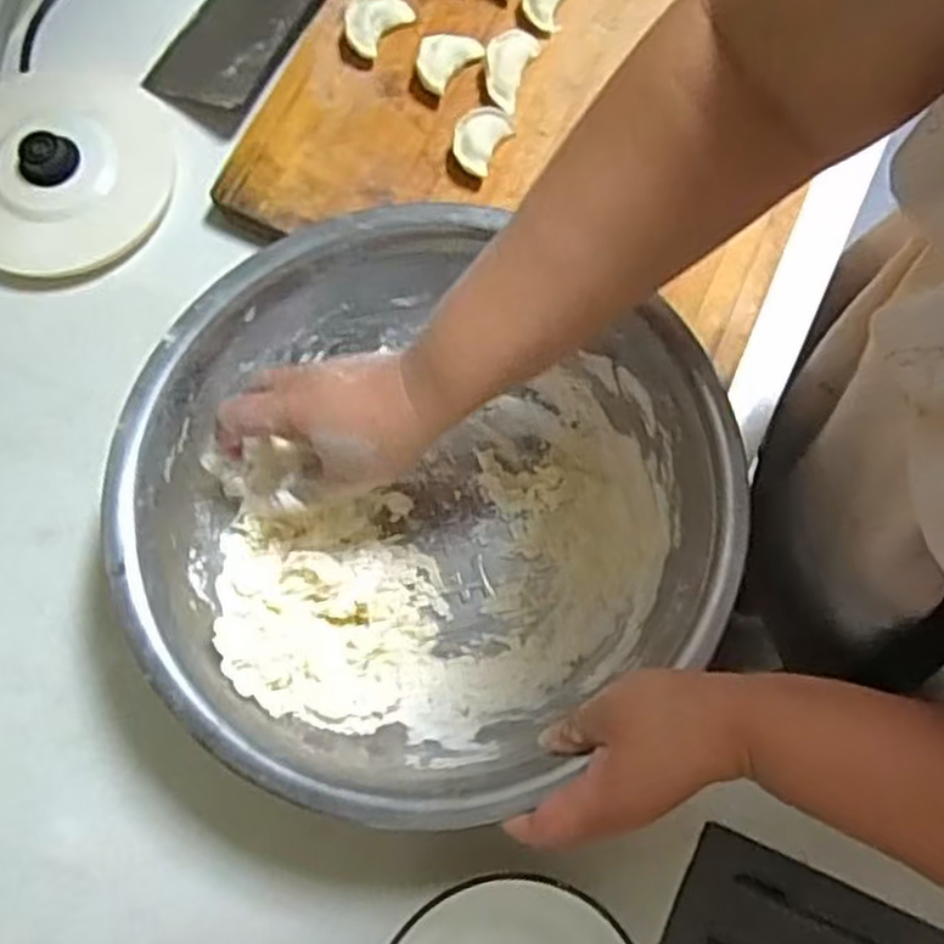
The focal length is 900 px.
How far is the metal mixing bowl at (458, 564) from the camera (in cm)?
50.6
